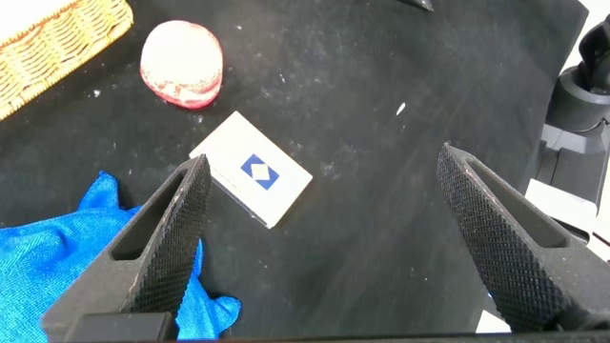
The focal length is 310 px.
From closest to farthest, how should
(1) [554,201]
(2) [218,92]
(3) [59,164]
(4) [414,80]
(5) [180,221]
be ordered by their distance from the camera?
(5) [180,221]
(3) [59,164]
(2) [218,92]
(4) [414,80]
(1) [554,201]

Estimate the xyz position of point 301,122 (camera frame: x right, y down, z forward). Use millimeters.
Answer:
(3, -51, 327)

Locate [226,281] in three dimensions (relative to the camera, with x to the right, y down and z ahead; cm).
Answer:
(-6.1, 9.4, 25.9)

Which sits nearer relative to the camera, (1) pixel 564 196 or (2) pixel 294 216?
(2) pixel 294 216

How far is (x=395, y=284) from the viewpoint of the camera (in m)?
0.303

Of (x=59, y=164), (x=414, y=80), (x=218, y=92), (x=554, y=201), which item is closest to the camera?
(x=59, y=164)

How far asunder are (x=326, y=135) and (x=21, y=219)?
0.270 m

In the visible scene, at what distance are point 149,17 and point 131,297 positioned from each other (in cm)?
33.1

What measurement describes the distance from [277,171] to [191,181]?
190 millimetres

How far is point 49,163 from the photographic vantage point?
0.812 ft

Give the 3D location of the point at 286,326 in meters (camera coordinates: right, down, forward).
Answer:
(-0.011, 0.133, 0.261)

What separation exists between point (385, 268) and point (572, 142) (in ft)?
1.356

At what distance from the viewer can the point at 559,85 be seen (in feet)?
1.529

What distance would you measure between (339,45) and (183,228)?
0.344 meters

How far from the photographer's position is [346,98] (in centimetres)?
35.4

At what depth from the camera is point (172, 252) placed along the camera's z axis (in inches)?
3.19

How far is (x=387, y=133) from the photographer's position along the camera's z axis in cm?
35.6

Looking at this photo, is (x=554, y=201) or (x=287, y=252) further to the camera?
(x=554, y=201)

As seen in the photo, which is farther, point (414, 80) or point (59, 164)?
point (414, 80)

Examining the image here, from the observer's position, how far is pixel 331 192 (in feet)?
1.024

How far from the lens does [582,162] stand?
47.4 cm

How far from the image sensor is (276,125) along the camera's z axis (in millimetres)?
318

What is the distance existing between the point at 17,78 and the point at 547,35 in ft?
2.313
